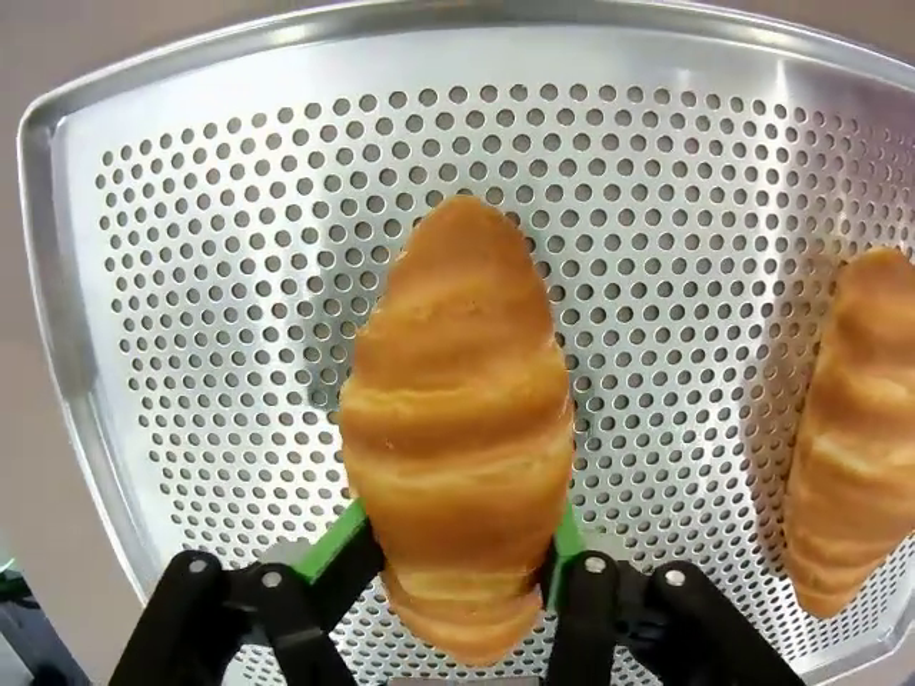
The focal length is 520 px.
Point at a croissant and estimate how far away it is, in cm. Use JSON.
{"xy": [455, 406], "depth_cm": 10.8}
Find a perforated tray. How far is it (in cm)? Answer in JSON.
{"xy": [691, 160], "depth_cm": 13.0}
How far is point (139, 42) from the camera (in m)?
0.12
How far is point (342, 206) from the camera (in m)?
0.14
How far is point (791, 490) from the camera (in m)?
0.15
